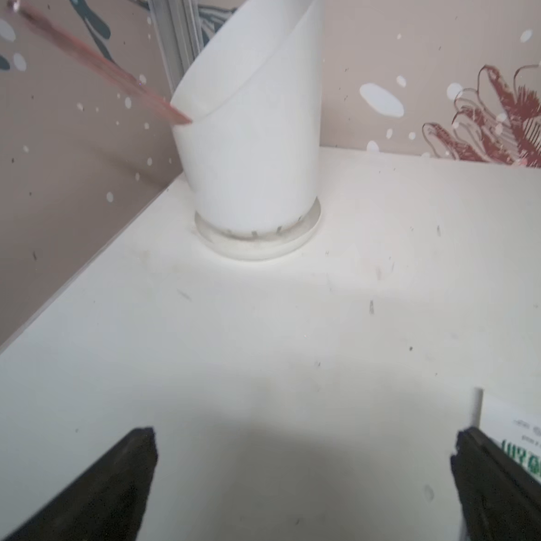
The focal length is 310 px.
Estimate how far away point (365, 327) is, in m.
0.223
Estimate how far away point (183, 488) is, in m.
0.156
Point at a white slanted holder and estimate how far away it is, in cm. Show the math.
Location: (251, 150)
Edges: (188, 122), (320, 125)
Span in the image = √((320 − 188)² + (125 − 122)²) = 132 px
Physical span ≈ 9.0 cm
Depth = focal length × physical span / span in the image = 310 × 9.0 / 132 = 21.1 cm
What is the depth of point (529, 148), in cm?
41.5
